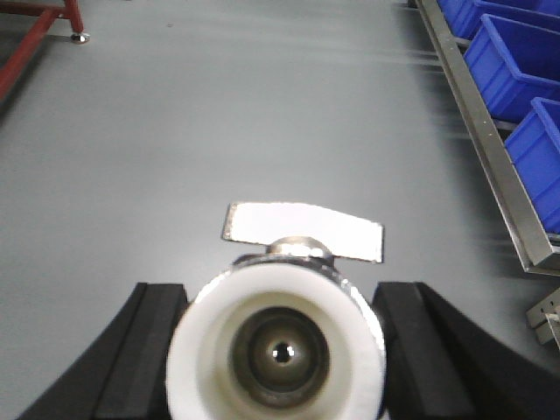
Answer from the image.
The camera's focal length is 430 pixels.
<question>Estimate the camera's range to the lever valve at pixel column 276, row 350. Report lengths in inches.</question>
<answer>4.5 in</answer>
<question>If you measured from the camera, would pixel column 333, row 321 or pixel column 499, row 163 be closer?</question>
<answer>Pixel column 333, row 321</answer>
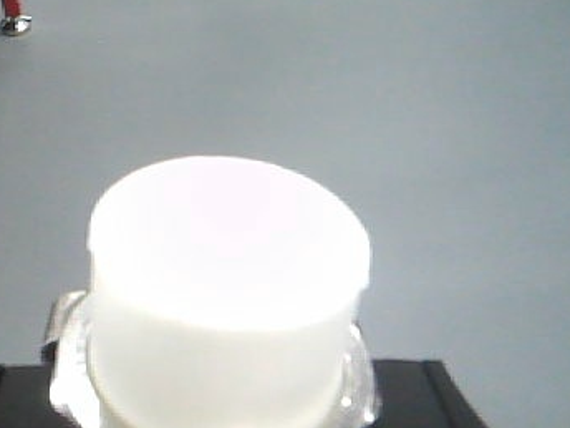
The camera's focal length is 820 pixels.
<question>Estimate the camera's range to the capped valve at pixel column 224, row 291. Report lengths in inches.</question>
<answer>3.9 in</answer>
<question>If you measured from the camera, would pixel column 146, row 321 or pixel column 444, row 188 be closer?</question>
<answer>Pixel column 146, row 321</answer>
